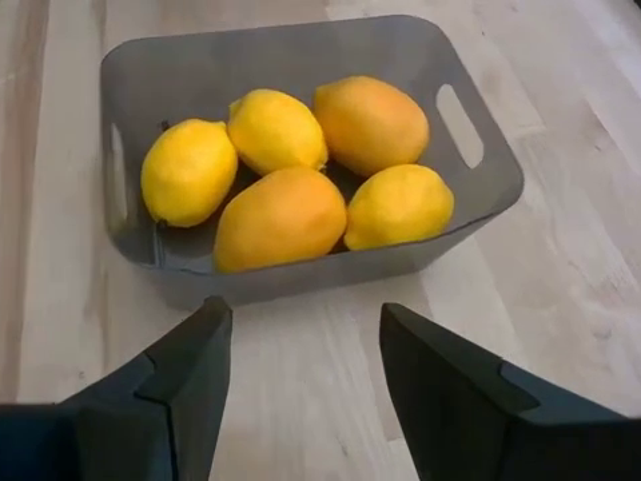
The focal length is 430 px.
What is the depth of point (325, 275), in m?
0.232
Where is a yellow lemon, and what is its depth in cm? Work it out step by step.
Pixel: (403, 201)
Edges: (349, 212), (453, 195)
Span in pixels = √((453 - 349)² + (212 - 195)²) = 105 px
Actual span ≈ 6.1 cm
Depth = focal length × actual span / span in pixels = 430 × 6.1 / 105 = 25.0 cm
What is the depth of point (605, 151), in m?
0.322
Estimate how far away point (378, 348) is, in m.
0.246
